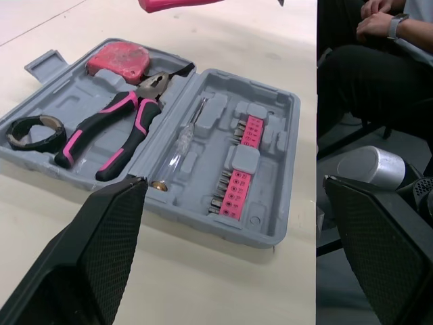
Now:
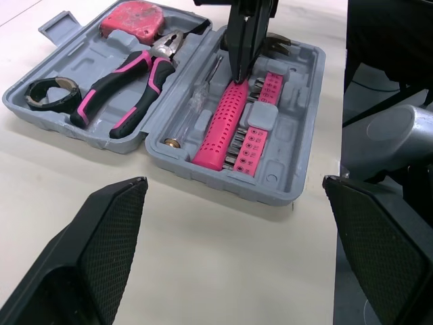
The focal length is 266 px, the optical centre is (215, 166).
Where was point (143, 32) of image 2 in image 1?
[129, 73]
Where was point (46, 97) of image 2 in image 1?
[28, 134]
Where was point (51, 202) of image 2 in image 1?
[31, 248]
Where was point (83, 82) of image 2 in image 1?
[68, 121]
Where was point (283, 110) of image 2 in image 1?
[263, 152]
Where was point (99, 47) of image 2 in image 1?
[85, 85]
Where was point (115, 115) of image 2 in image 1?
[100, 155]
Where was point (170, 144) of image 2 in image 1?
[158, 187]
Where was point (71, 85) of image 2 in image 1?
[56, 124]
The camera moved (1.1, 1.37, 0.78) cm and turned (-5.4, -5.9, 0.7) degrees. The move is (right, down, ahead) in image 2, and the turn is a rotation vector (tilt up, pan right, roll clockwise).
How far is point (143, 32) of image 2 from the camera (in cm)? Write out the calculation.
Same point in image 1: (129, 73)
Lens distortion: small
Corrected for the turn = (129, 73) rotated by (5.4, 5.9, -0.7) degrees = (154, 48)
Shift in y = 48 − 32 = 16 px
Pixels from centre = 48 − 166 = -118 px
Depth = (focal length × move down − pixels from centre × move ahead) / shift = (266 × 1.37 − (-118) × 0.78) / 16 = (364.42 − (-92.04)) / 16 = 456.46 / 16 = 28.5 cm
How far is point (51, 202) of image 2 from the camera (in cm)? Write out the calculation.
Same point in image 1: (31, 248)
Lens distortion: small
Corrected for the turn = (31, 248) rotated by (5.4, 5.9, -0.7) degrees = (73, 219)
Shift in x = 73 − 51 = 22 px
Pixels from centre = 73 − 215 = -142 px
Depth = (focal length × move right − pixels from centre × move ahead) / shift = (266 × 1.1 − (-142) × 0.78) / 22 = (292.6 − (-110.76)) / 22 = 403.36 / 22 = 18.3 cm
